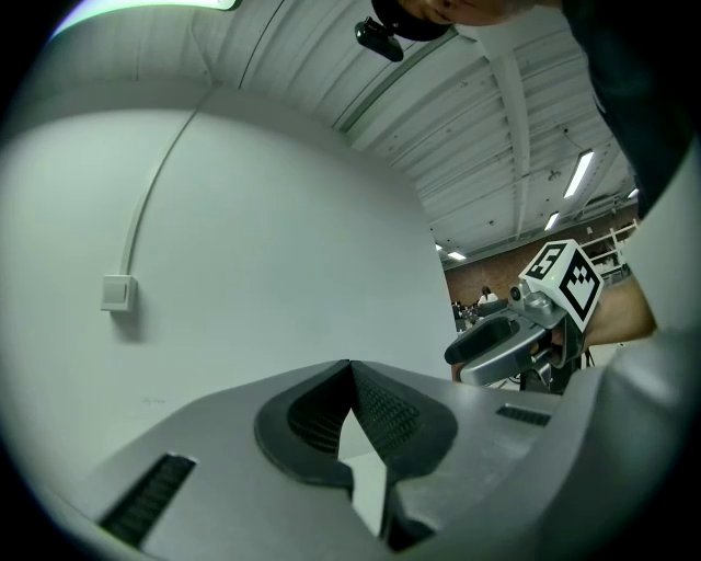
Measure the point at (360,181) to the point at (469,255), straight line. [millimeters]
About 5817 mm.
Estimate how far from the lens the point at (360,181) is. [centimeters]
Depth: 100.9 cm.
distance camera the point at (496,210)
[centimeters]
That's 257.0 cm.
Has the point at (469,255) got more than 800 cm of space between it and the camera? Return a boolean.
false
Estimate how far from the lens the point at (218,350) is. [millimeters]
348 mm, roughly.
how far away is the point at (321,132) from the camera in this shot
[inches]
It's about 35.4 in away.
